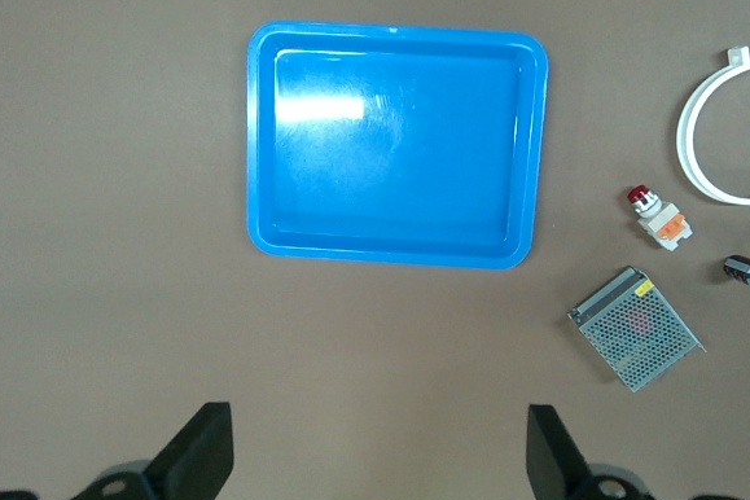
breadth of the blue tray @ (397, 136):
334 millimetres
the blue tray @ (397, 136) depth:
596 millimetres
